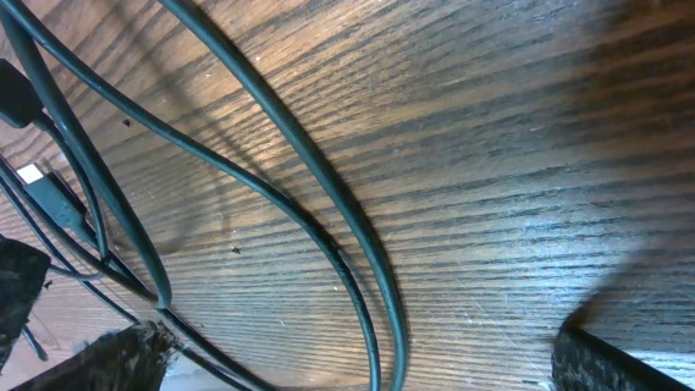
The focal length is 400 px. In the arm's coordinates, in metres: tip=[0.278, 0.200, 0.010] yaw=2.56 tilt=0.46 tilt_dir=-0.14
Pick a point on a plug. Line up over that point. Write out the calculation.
Plug: pixel (9, 98)
Spot straight below the gripper: (397, 283)
Offset right in the image ~ -0.137 m
Offset up in the image ~ 0.035 m
Image right, in the arm's axes = (cos(yaw), sin(yaw)) = (cos(2.56), sin(2.56)) = (-0.836, 0.549)
Image up, in the arm's axes = (-sin(yaw), cos(yaw)) = (-0.549, -0.836)
Move = offset right * image right + offset up * image up = -0.137 * (-0.836, 0.549) + 0.035 * (-0.549, -0.836) = (0.095, -0.104) m
Goal = tip + move = (0.278, 0.200) + (0.095, -0.104) = (0.373, 0.096) m
Distance to move = sqrt(0.095**2 + (-0.104)**2) = 0.141 m
Lined up before the move (within 0.02 m)? 0.141 >= 0.02, so no
